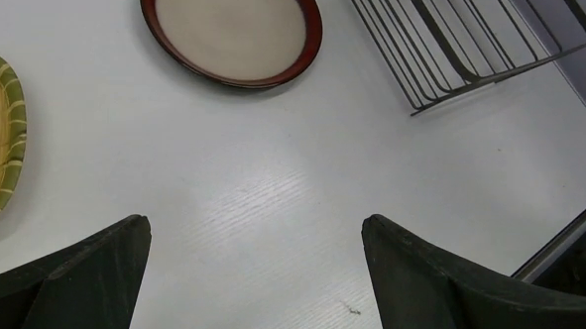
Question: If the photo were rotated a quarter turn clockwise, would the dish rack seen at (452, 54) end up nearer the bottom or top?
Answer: Bottom

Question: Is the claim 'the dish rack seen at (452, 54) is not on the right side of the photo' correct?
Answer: No

